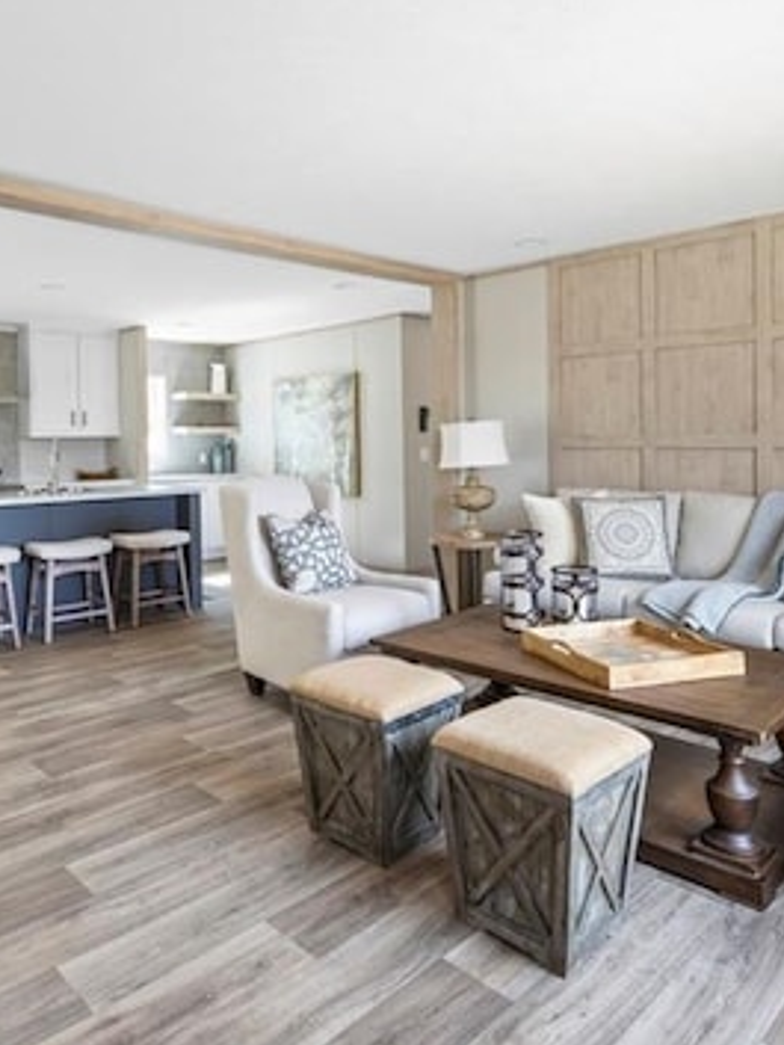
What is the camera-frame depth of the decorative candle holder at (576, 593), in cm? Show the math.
Edge pixels: (573, 564), (573, 622)
Physical size across the line of sight ≈ 21.3 cm
Size in pixels = 622 − 564 = 58 px
Focal length ≈ 790 px
Depth = focal length × physical size / size in pixels = 790 × 21.3 / 58 = 290.1 cm
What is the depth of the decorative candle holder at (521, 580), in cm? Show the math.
Edge pixels: (518, 530), (523, 630)
Physical size across the line of sight ≈ 37.4 cm
Size in pixels = √((523 − 518)² + (630 − 530)²) = 100 px
Depth = focal length × physical size / size in pixels = 790 × 37.4 / 100 = 295.5 cm
